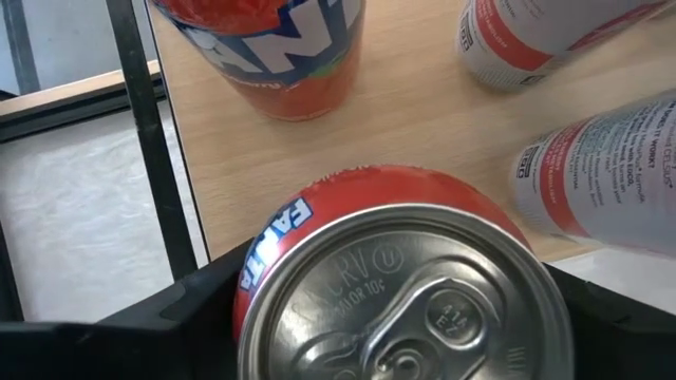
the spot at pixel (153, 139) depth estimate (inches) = 6
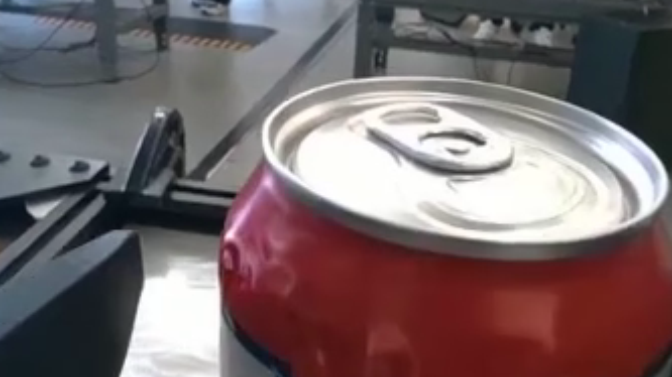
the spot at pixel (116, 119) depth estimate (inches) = 99
